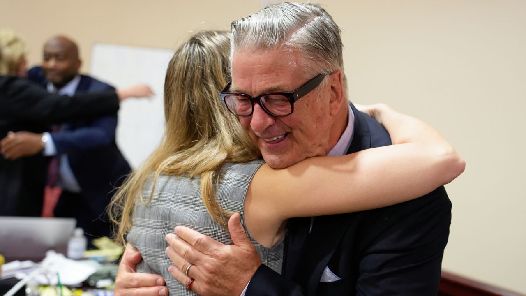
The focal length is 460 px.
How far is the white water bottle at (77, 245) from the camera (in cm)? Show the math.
Endpoints: (80, 227), (74, 259)
Physical size ≈ 15.9 cm
Size in pixels = √((80 − 74)² + (259 − 227)²) = 33 px
Depth = focal length × physical size / size in pixels = 460 × 15.9 / 33 = 221.6 cm
